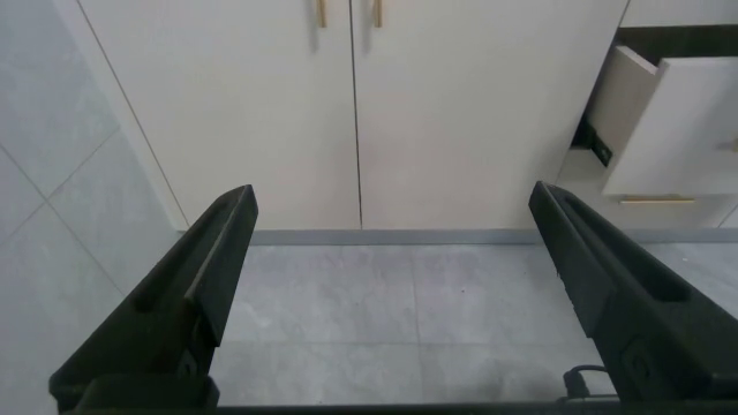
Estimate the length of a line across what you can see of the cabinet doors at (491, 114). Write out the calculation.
Physical size: about 41.2 cm
Opposite edges: (356, 114), (579, 114)
Size in pixels = 579 - 356 = 223 px
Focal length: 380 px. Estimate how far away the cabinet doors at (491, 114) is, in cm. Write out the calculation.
Depth = focal length * physical size / size in pixels = 380 * 41.2 / 223 = 70.2 cm
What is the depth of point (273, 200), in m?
0.853
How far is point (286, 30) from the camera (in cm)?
60.1
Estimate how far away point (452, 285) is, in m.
0.943
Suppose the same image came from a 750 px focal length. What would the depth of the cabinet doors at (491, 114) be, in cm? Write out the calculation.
Depth = focal length * physical size / size in pixels = 750 * 41.2 / 223 = 138.6 cm
